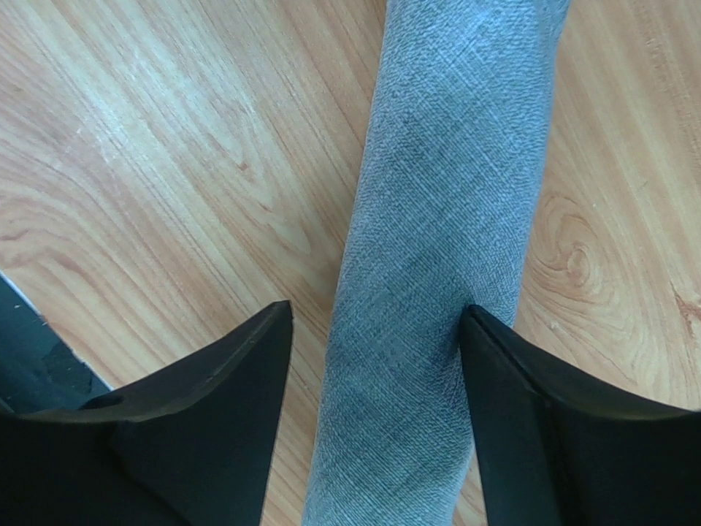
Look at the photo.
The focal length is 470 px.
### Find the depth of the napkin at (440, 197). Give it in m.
~0.13 m

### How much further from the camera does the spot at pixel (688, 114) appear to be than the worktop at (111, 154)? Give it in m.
~0.03 m

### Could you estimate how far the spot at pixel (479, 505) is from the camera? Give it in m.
~0.20 m

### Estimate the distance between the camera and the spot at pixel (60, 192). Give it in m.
~0.15 m

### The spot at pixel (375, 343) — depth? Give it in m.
~0.14 m

